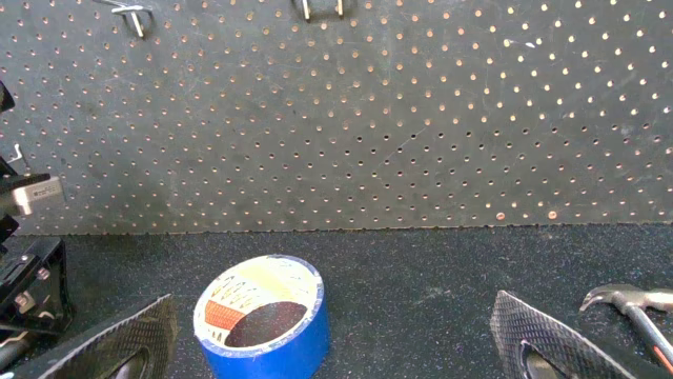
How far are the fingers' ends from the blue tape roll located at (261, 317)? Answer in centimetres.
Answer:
21.1 centimetres
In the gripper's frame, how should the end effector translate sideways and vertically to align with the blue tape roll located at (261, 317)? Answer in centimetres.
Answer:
left: 6.4 centimetres, down: 15.4 centimetres
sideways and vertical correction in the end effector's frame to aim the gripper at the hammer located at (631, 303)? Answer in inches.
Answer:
right: 8.4 inches, down: 4.5 inches
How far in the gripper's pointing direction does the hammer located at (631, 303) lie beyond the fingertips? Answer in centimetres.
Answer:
11.1 centimetres
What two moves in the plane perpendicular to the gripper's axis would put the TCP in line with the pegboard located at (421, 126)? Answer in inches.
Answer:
right: 3.0 inches, down: 0.9 inches
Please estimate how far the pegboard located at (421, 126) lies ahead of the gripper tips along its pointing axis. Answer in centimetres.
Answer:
23.7 centimetres
